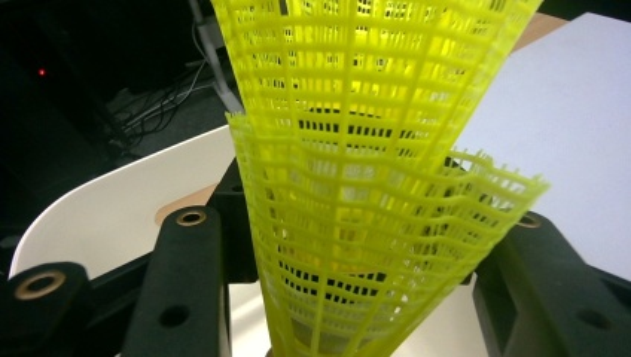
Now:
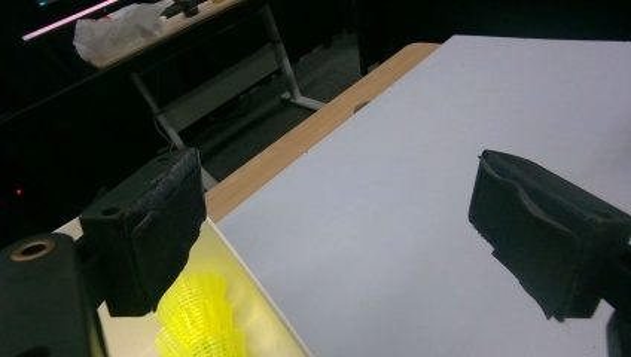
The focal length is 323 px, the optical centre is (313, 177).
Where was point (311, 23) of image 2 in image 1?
out of view
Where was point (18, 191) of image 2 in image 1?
[41, 71]
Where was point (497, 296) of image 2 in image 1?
out of view
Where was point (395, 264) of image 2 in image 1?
hidden
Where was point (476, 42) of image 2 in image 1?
[617, 26]
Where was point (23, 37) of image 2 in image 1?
out of view
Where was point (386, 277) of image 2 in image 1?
hidden
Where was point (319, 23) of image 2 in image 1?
out of view
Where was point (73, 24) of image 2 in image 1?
out of view
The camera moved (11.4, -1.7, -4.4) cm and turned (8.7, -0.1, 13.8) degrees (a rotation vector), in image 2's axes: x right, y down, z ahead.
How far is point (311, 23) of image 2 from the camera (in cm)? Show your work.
In image 1: out of view, so can't triangulate
Estimated depth ~ 218.7 cm
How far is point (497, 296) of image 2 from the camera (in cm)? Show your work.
In image 1: out of view, so can't triangulate
Estimated depth ~ 25.4 cm
